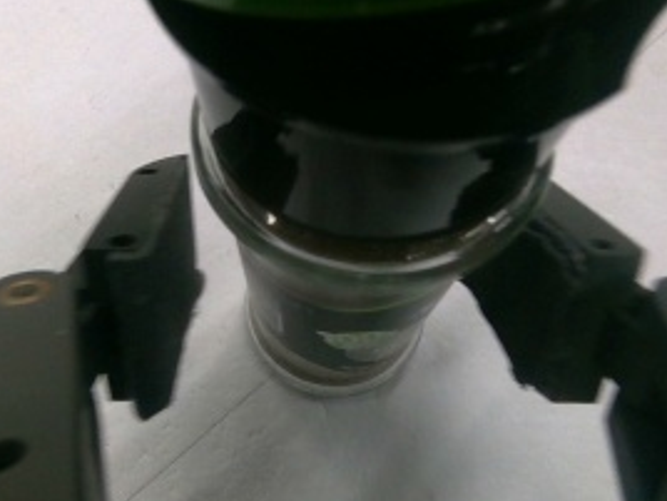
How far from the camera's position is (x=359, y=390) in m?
0.125

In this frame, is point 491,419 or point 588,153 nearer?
point 491,419

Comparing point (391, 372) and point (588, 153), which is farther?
point (588, 153)

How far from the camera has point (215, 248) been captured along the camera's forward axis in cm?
14.1

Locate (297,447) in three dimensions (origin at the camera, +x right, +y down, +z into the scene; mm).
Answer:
(-8, 45, 122)

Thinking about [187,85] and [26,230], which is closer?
[26,230]

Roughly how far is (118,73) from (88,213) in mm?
49

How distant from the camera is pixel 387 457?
122mm

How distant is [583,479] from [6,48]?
0.663ft

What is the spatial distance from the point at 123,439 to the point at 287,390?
0.129ft

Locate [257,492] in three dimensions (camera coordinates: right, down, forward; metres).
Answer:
(-0.017, 0.053, 0.118)

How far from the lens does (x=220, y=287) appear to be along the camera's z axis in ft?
0.449

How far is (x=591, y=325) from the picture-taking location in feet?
0.244

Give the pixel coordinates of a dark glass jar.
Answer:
(357, 235)

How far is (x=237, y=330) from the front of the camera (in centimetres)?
13.3

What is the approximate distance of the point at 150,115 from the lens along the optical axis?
0.518 ft

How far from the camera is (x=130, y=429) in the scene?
0.399 ft
